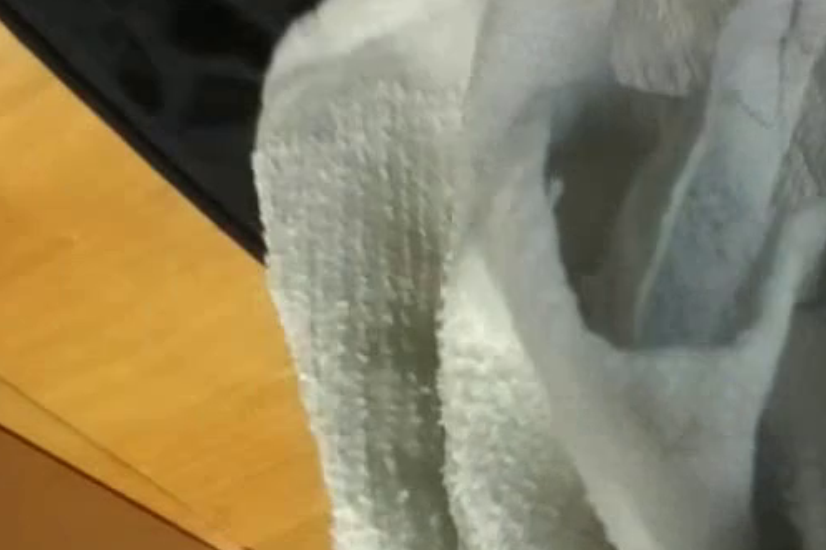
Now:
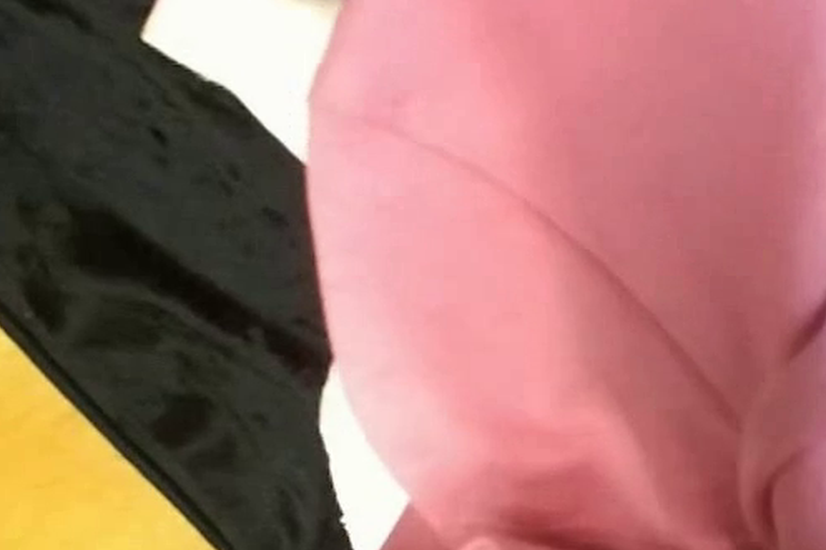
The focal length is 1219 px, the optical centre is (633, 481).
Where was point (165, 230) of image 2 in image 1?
[259, 2]
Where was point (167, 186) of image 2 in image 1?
out of view
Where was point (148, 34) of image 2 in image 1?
out of view
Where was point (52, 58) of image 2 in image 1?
out of view
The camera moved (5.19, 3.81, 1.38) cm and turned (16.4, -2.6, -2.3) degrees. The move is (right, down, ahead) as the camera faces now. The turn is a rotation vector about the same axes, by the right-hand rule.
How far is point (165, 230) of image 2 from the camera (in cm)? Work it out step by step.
Same point in image 1: (259, 2)
Lens distortion: small
Corrected for the turn = (259, 2) rotated by (-16.4, 2.6, 2.3) degrees = (353, 364)
Shift in x = 353 − 165 = 188 px
Pixels from centre = 353 − 633 = -280 px
Depth = (focal length × move right − pixels from centre × move ahead) / shift = (1219 × 5.19 − (-280) × 1.38) / 188 = (6326.61 − (-386.4)) / 188 = 6713.01 / 188 = 35.7 cm
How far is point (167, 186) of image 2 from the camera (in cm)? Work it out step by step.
Same point in image 1: out of view, so can't triangulate
Estimated depth ≈ 35.1 cm
